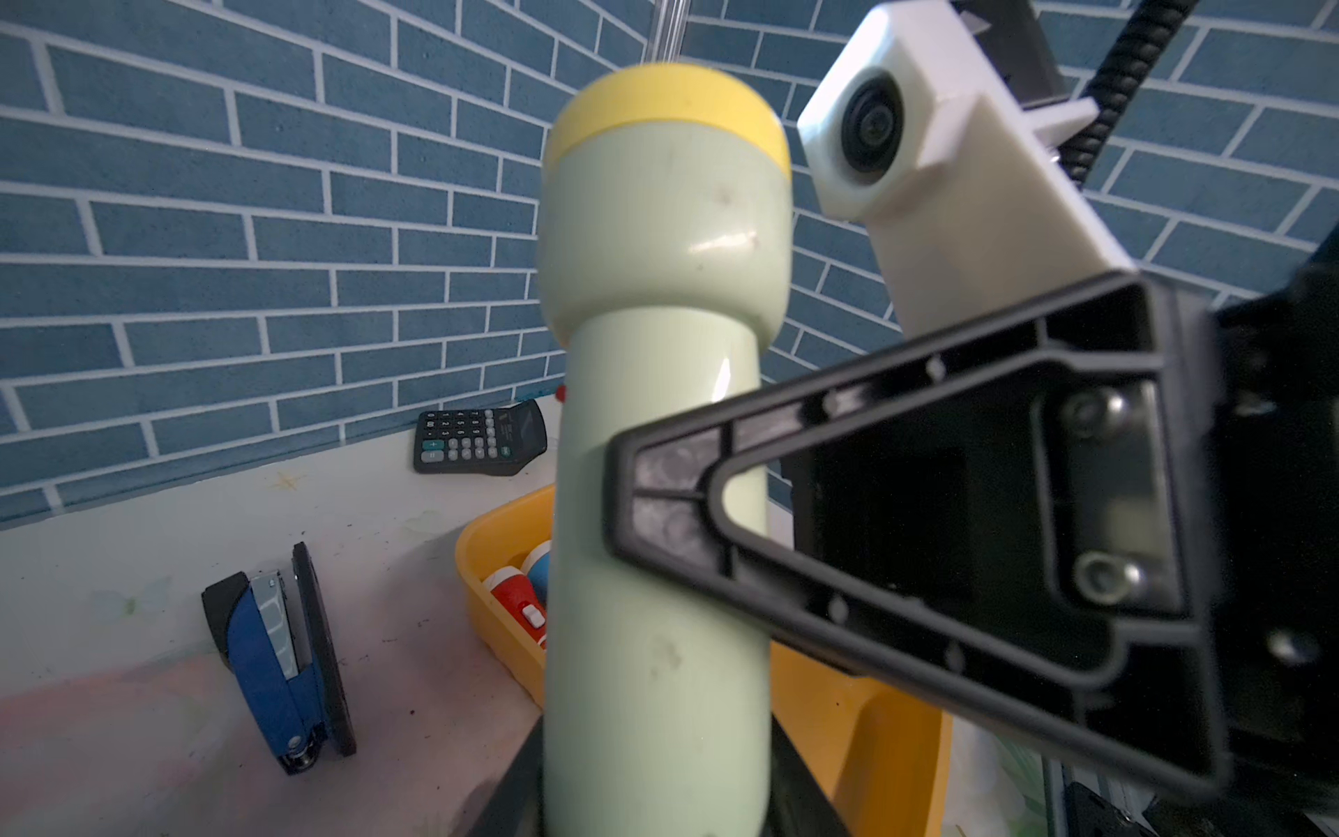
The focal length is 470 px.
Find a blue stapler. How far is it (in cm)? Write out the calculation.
Position in the image: (276, 652)
Edge pixels: (255, 576), (310, 767)
Size in pixels = sqrt((310 - 255)^2 + (767 - 576)^2) = 199 px
Physical size ≈ 13.0 cm
Distance from the camera = focal length * physical size / size in pixels = 470 * 13.0 / 199 = 30.7 cm
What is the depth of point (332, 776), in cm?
27.2
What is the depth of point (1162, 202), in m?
0.422
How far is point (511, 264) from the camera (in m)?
0.598
